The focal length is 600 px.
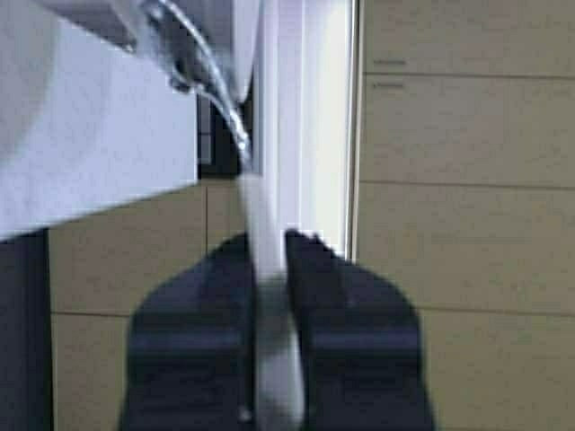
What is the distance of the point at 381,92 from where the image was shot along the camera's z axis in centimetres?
153.9

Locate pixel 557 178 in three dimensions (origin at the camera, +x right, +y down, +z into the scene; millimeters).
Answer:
(714, -147, 1580)

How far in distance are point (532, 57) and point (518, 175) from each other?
11.79 inches

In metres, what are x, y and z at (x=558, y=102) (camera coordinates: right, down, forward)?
(0.694, -0.337, 1.530)

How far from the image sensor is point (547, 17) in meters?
1.490

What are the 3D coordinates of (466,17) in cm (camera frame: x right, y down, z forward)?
(45.1, -54.8, 150.5)

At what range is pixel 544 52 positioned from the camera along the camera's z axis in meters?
1.504

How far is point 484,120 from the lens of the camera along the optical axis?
1.539 metres

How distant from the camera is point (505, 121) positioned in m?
1.538

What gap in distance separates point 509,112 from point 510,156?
115 millimetres

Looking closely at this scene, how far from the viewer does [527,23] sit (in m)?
1.493

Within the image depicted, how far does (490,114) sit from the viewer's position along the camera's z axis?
1535mm

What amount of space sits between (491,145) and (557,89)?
0.213 metres

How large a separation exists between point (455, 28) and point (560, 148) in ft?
1.376

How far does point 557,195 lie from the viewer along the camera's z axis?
158.4 centimetres

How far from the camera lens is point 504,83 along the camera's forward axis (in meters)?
1.519

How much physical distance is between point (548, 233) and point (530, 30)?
534 millimetres
